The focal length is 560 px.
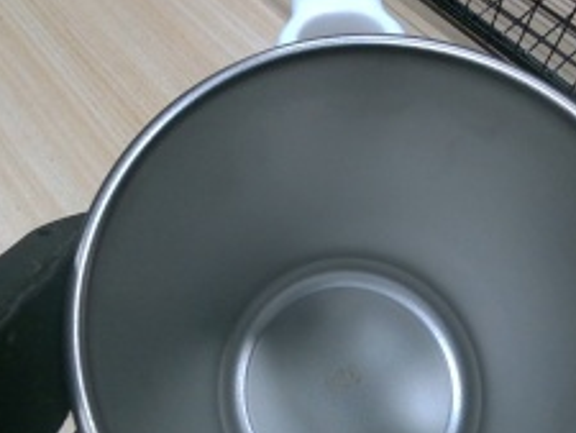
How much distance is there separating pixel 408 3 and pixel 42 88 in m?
0.155

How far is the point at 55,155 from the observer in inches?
8.25

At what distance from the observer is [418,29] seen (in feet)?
0.744

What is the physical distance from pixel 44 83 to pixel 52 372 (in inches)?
7.18

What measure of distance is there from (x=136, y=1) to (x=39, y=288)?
0.206 metres

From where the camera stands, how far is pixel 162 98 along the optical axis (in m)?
0.219

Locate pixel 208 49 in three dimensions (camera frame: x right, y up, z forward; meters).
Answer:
(-0.032, 0.069, 0.228)

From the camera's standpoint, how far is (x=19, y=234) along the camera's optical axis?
0.642 feet

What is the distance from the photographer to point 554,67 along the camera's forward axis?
0.216m

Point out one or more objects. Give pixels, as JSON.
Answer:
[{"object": "white handle", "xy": [341, 11]}]

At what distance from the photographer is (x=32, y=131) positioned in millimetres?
215

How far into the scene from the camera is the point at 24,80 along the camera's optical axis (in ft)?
0.740

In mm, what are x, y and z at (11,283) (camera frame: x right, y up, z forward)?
(-32, -8, 66)

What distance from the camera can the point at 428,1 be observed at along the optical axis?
0.765 ft
